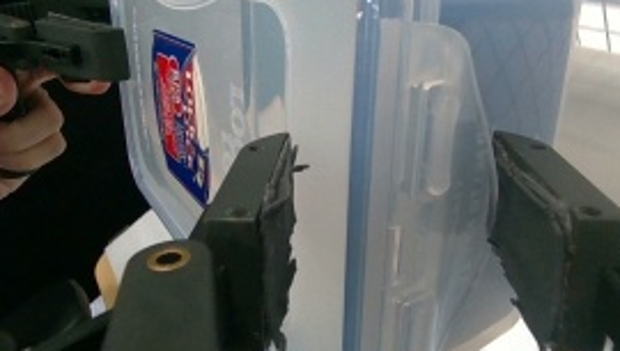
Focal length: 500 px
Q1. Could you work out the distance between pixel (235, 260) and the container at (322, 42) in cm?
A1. 4.4

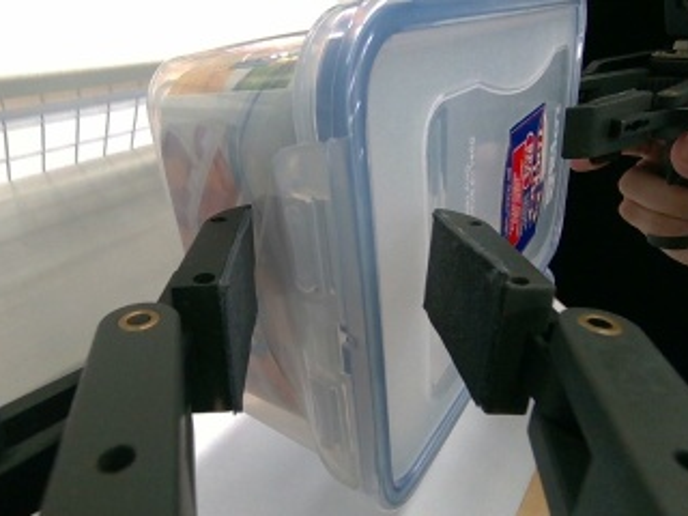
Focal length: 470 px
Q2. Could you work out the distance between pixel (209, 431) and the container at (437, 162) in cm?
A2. 22.6

